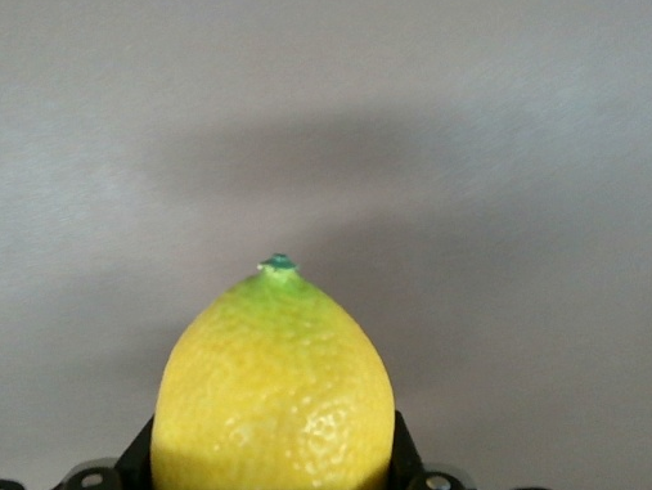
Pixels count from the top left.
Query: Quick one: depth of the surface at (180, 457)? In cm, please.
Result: 10.6 centimetres
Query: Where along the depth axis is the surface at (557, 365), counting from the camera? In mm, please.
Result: 263 millimetres
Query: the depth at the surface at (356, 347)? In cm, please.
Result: 11.7 centimetres
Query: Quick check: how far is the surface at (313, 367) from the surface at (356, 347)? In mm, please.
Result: 15 millimetres
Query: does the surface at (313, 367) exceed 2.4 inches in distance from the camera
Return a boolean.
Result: True
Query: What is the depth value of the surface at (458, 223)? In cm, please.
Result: 24.1 centimetres
